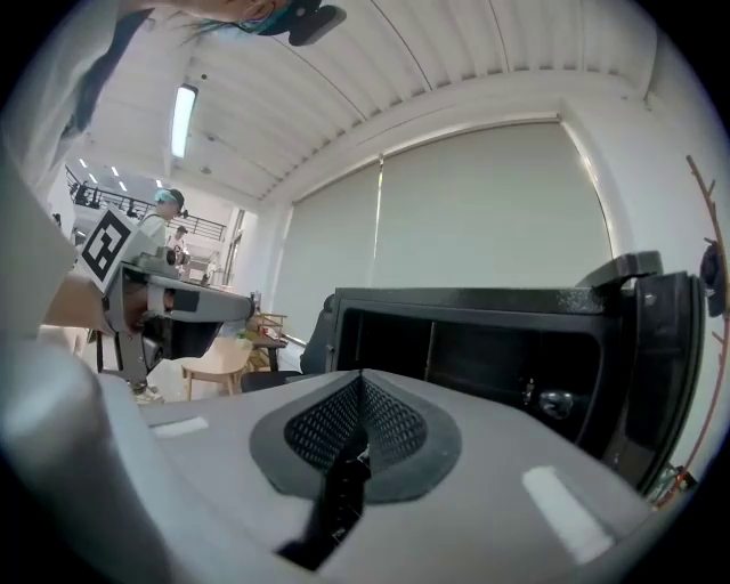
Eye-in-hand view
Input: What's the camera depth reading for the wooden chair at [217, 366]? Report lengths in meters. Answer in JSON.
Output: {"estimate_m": 0.91}
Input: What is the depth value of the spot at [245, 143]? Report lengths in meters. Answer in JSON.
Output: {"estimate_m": 1.58}
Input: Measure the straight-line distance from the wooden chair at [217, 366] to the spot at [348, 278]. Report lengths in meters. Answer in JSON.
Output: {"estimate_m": 1.27}
